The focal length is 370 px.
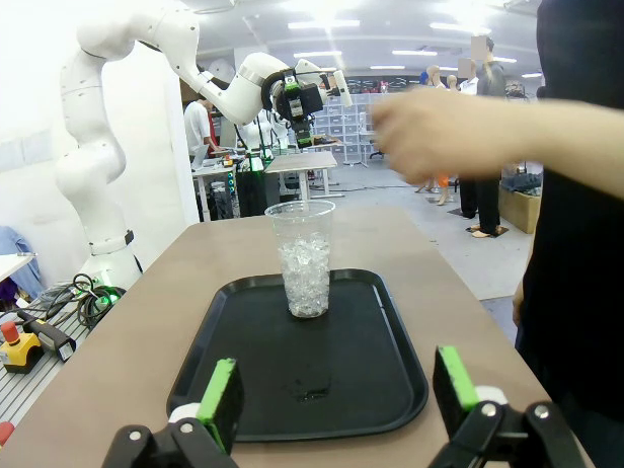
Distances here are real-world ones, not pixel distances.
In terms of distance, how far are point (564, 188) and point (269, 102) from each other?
634 millimetres

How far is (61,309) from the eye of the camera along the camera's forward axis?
2.569ft

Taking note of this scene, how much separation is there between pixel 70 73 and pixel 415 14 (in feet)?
17.02

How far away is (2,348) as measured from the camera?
0.55 m

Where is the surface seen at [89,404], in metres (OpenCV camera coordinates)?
(-0.246, 0.188, 0.327)

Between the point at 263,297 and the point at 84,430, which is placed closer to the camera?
the point at 84,430

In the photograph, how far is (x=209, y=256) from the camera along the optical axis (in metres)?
0.74

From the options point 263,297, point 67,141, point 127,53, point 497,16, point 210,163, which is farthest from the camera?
point 497,16

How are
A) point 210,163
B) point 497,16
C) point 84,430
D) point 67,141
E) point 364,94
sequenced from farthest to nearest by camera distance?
point 364,94 > point 497,16 > point 210,163 > point 67,141 > point 84,430

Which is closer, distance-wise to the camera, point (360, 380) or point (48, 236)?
point (360, 380)

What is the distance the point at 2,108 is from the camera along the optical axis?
1.67 metres

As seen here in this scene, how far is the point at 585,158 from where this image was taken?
238mm

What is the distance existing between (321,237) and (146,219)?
5.853ft

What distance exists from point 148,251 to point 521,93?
14.561 feet

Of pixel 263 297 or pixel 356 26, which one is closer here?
pixel 263 297

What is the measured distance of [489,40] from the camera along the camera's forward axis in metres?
2.58

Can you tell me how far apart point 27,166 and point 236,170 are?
171.6 centimetres

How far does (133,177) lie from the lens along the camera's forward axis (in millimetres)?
1864

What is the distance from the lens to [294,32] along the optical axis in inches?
205.89

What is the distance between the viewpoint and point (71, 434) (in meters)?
0.28

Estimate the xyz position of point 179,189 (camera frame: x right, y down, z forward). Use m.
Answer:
(-0.720, -0.244, 1.921)

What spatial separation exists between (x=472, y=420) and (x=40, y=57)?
2.51m

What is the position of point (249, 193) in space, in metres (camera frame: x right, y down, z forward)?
(-0.541, -0.351, 3.173)
